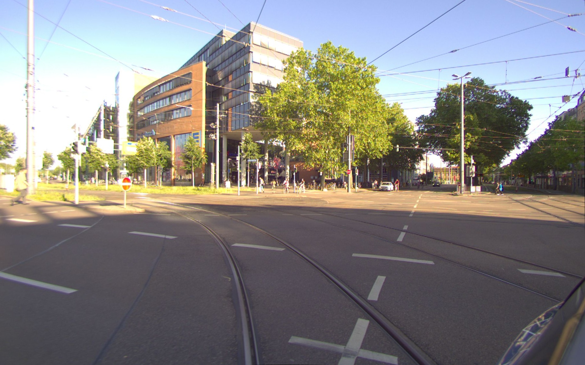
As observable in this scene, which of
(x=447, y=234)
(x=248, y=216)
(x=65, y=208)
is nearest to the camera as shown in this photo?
(x=447, y=234)

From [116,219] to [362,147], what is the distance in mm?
44935

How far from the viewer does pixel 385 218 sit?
1185 cm

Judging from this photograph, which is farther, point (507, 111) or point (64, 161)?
point (507, 111)

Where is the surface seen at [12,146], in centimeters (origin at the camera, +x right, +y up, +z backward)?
(-2433, 278, -2661)

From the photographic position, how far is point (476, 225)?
10.1 meters

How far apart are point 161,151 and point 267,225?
4897 centimetres

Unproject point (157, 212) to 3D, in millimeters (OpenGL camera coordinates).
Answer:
(-5300, -1293, -12176)

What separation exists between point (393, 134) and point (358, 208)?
149 ft

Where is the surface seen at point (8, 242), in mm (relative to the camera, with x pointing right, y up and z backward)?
(-5662, -1237, -6122)

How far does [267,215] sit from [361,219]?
359 centimetres

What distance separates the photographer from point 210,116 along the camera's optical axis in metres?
61.4

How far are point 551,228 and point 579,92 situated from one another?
8.42m

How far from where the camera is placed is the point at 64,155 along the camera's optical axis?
49.0 metres

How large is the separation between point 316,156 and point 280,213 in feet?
106

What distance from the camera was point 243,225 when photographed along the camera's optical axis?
9.42 meters

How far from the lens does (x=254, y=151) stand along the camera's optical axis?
138 feet

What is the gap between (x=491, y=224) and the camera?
10257 millimetres

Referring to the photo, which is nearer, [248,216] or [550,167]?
[248,216]

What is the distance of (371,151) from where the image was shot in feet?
194

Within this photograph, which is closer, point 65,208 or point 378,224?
point 378,224

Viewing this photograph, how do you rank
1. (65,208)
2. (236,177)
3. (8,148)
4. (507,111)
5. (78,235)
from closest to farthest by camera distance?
(78,235) → (65,208) → (8,148) → (507,111) → (236,177)

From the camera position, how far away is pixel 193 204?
16.7 meters
